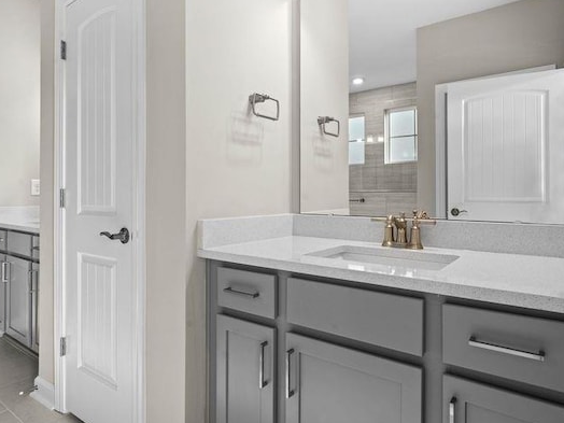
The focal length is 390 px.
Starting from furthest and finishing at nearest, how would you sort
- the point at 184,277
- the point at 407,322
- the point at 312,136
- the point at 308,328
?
the point at 312,136 > the point at 184,277 > the point at 308,328 > the point at 407,322

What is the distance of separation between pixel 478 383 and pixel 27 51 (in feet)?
13.0

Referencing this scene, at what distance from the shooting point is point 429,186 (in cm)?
158

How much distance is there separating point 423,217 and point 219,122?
2.98ft

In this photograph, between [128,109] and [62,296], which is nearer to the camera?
[128,109]

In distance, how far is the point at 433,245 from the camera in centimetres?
155

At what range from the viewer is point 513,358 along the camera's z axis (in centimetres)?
86

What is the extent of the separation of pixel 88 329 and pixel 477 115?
1.97m

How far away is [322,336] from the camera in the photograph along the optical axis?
1.21 meters

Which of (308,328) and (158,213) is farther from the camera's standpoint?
(158,213)

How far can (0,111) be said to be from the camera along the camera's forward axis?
10.5ft

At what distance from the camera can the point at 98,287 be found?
1.86m

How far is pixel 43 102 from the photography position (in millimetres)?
2167

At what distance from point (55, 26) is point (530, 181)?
7.71ft

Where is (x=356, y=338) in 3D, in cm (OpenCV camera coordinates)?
(22, 36, 112)

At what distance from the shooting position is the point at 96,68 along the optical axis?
186cm

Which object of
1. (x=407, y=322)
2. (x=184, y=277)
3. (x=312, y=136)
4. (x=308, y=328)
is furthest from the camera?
(x=312, y=136)

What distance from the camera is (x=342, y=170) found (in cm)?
185

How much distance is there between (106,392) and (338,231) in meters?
1.27

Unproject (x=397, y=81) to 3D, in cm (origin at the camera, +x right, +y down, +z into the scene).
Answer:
(49, -56, 165)

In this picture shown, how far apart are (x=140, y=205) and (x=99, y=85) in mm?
651

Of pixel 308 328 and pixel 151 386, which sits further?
pixel 151 386

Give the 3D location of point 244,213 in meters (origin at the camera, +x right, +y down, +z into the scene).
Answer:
(-0.16, 0.01, 1.70)
